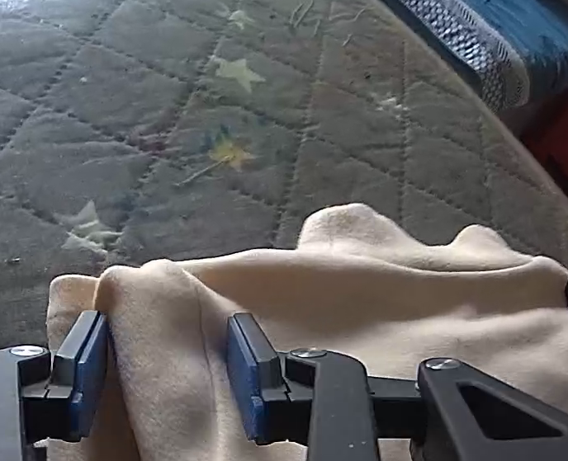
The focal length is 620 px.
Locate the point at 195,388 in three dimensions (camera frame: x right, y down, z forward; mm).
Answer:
(-22, 41, 155)

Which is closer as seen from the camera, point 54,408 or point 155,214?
point 54,408

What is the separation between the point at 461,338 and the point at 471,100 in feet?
0.691

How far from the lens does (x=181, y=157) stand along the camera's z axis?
0.240 metres

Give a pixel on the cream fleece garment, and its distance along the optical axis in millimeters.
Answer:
[369, 316], 199 millimeters

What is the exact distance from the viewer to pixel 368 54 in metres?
0.355

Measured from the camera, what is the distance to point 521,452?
0.238 ft

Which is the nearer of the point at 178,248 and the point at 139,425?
the point at 139,425

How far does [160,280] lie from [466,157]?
0.696 ft

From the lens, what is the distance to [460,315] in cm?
21.6

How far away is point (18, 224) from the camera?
190 millimetres

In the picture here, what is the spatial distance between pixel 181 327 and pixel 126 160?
0.090 metres

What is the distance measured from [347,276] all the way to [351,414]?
0.371 ft

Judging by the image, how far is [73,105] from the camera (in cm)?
23.5

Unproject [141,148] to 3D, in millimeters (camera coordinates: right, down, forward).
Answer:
(-56, -32, 235)

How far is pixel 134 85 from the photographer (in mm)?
258

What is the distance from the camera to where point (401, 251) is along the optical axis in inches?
8.78

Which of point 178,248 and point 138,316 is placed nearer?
point 138,316
